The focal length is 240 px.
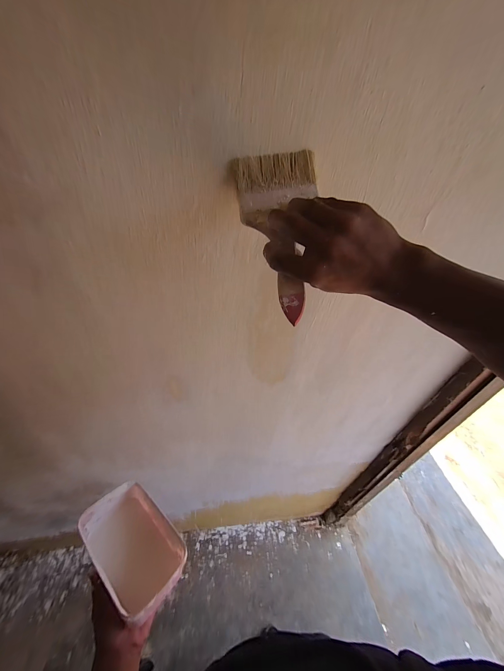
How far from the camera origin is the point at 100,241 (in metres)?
0.313

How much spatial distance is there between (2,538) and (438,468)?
2.329m

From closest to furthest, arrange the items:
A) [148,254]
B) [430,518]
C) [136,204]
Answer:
[136,204] → [148,254] → [430,518]

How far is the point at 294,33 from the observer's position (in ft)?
0.720

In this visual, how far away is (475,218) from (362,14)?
29.0 centimetres

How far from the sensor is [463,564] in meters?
1.244

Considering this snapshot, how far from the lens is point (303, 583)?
42.11 inches

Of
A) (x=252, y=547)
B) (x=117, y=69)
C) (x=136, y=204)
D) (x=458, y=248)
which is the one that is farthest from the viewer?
(x=252, y=547)

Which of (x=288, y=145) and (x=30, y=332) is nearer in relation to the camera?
(x=288, y=145)

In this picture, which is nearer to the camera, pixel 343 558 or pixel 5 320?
pixel 5 320

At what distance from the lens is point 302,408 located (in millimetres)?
607

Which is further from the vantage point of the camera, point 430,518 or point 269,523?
point 430,518

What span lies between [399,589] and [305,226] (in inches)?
67.68

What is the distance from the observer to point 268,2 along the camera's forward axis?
208mm

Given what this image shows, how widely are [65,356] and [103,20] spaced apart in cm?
44.5

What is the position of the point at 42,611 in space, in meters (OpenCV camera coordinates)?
(-0.813, 1.071, 0.920)

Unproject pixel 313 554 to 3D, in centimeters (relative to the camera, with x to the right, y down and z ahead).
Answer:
(29.8, 106.4, 115.1)

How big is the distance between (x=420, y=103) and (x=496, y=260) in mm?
287

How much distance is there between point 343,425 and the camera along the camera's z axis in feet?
2.319

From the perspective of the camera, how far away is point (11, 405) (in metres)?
0.492

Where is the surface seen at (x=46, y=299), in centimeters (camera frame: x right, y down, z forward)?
(-30.9, -5.4, 35.8)

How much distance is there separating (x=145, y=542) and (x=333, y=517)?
3.834 ft

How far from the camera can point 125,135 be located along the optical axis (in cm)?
25.0
